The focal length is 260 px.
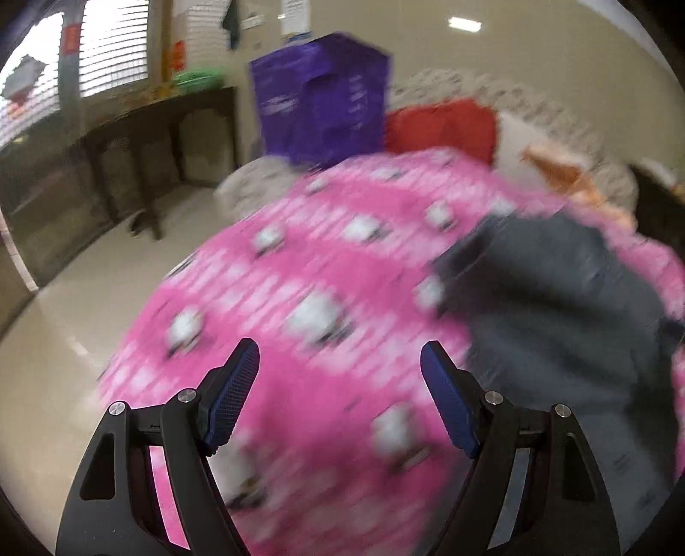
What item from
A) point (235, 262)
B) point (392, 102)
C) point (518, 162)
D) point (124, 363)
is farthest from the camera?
point (392, 102)

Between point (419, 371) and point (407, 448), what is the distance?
63mm

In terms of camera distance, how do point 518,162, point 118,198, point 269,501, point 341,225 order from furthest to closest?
point 118,198
point 518,162
point 341,225
point 269,501

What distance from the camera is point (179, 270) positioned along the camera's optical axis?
9.81 inches

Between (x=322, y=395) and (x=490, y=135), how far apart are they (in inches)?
36.41

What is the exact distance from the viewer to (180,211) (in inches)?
60.59

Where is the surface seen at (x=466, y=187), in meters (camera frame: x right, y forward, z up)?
(0.189, 0.344, 0.137)

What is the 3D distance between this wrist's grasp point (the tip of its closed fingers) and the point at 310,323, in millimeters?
86

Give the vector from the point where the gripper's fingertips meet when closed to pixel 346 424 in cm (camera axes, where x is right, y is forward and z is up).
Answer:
(0.5, 2.6, -6.1)

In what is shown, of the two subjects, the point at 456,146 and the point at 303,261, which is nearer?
the point at 303,261

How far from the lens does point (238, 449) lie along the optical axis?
13.4 cm

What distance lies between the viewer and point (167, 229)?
1.39 metres

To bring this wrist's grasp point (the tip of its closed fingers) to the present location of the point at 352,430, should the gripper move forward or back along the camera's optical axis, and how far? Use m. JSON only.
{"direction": "forward", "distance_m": 0.024}

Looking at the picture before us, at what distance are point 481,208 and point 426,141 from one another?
0.54 metres

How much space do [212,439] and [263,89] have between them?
71.3 centimetres

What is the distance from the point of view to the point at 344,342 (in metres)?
0.20

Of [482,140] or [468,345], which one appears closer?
[468,345]

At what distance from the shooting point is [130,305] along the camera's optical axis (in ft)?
3.10

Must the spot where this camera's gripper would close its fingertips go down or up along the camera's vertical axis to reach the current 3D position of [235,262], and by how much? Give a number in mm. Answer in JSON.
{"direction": "up", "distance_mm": 54}

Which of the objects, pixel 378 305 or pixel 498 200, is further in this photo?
pixel 498 200

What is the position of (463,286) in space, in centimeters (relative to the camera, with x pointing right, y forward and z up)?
(11.3, 22.2, -0.5)

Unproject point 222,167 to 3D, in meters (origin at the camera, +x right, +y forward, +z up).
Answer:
(-0.874, 1.720, 0.848)

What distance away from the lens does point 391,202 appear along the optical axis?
1.115ft

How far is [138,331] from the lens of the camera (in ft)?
0.62

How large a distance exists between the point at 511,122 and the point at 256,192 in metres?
0.85

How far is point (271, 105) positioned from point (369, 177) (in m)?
0.39

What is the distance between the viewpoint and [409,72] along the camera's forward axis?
2.628ft
